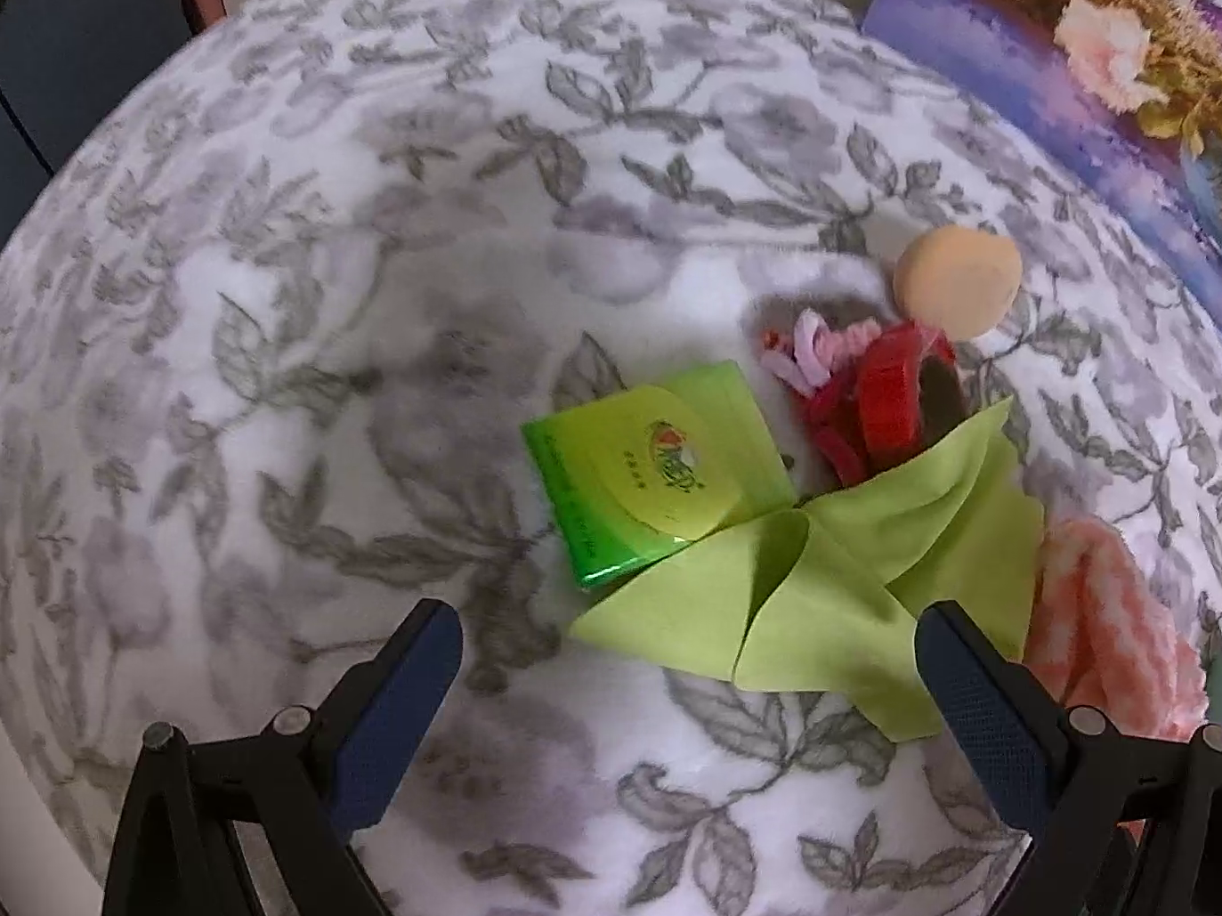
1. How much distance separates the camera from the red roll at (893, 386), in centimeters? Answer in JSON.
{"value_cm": 14.6}
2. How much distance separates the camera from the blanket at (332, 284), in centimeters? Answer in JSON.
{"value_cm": 16.6}
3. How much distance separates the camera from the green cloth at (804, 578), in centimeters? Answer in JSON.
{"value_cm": 12.2}
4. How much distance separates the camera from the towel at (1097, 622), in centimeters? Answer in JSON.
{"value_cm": 13.3}
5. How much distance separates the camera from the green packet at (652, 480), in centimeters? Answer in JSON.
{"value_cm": 13.8}
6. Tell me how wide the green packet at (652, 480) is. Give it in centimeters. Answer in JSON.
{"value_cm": 6.1}
